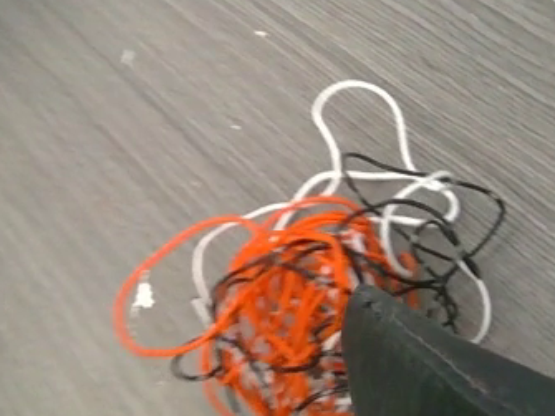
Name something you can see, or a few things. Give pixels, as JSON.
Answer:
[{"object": "cables", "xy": [297, 314]}]

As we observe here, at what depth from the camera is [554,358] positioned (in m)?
0.245

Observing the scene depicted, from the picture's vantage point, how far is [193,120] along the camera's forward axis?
32.3 centimetres

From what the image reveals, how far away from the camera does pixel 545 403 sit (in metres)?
0.088

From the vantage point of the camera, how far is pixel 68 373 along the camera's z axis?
303 millimetres

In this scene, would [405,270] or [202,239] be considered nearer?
[405,270]

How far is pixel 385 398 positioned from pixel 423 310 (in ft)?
0.467

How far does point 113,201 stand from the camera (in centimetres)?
32.3

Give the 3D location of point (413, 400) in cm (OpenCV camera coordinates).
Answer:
(2.0, 2.9, 11.2)

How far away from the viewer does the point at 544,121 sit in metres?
0.271

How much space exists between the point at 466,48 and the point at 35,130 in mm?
207

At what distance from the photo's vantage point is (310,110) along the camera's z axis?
304 mm

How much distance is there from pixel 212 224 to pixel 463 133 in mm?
104

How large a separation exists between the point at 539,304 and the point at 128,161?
0.180 meters

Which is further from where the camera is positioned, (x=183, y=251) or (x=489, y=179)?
(x=183, y=251)

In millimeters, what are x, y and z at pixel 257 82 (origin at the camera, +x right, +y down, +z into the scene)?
(-10, -55, 317)

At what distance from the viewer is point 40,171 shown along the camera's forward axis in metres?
0.344

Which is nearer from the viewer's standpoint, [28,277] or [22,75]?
[28,277]
